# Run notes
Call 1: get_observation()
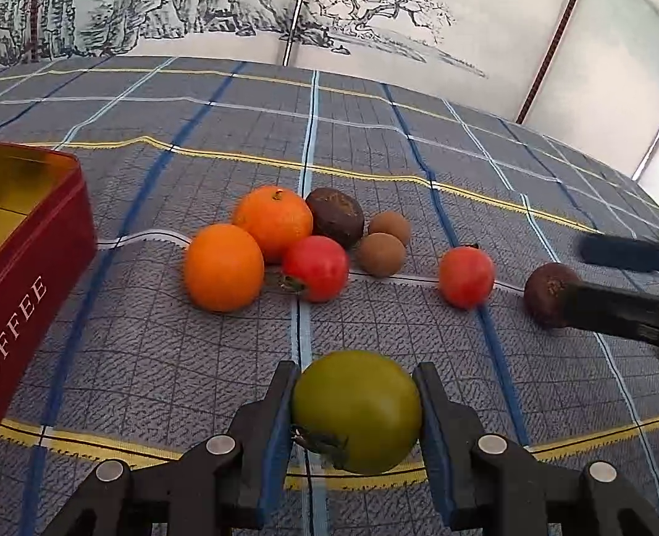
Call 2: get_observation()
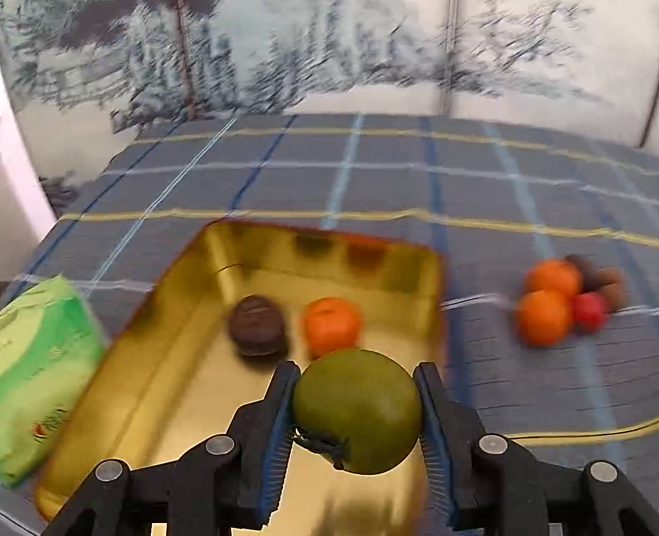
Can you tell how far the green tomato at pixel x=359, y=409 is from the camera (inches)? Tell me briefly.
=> Roughly 3.6 inches.
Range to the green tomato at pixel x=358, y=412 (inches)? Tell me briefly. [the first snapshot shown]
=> I'd estimate 3.6 inches.
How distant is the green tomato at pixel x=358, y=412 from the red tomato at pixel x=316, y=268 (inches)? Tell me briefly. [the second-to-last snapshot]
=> Roughly 3.4 inches.
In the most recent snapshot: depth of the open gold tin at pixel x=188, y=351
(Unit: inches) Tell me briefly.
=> Close to 9.6 inches.
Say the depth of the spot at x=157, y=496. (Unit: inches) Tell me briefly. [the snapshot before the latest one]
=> It's about 2.5 inches away.
